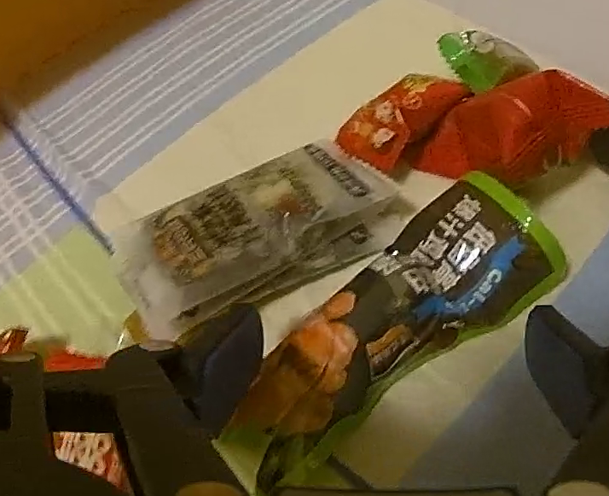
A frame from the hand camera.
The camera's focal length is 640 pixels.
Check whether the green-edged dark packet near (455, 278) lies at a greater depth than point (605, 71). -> nope
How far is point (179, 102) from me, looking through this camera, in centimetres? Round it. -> The estimated depth of point (179, 102) from the camera is 25 cm.
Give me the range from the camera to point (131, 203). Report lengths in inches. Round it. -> Point (131, 203) is at a depth of 9 in.
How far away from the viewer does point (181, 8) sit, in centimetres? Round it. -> The estimated depth of point (181, 8) from the camera is 29 cm.
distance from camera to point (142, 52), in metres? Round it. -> Seen from the camera, point (142, 52) lies at a depth of 0.28 m.
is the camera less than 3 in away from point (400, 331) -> nope
